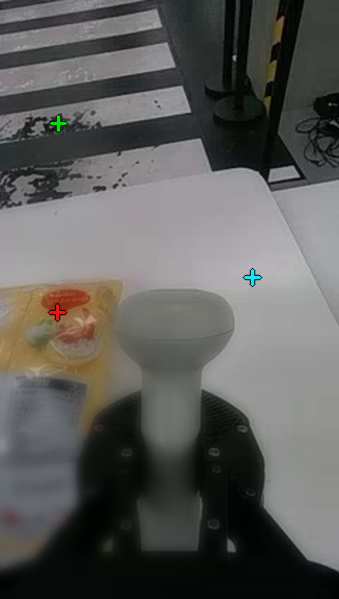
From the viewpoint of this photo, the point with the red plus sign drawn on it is 28.4cm away.
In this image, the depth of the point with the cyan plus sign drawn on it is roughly 36.7cm.
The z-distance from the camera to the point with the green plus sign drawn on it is 212.8cm.
